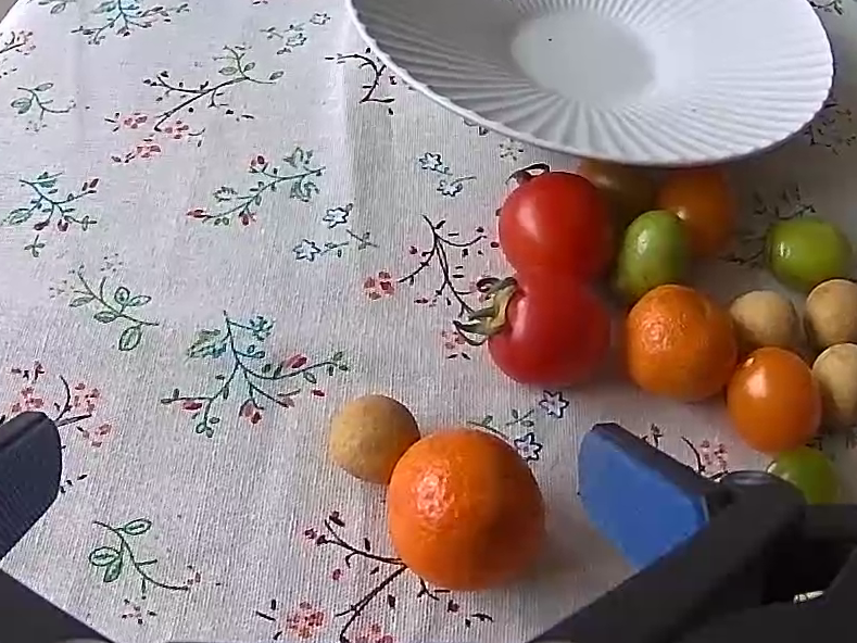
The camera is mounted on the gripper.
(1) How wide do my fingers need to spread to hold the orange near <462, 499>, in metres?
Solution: 0.038 metres
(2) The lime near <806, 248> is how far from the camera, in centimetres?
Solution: 23.9 centimetres
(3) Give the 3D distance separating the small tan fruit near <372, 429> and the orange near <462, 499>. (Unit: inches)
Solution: 1.5 inches
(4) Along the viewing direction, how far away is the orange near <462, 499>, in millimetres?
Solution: 180 millimetres
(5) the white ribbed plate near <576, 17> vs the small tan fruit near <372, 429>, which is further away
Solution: the white ribbed plate
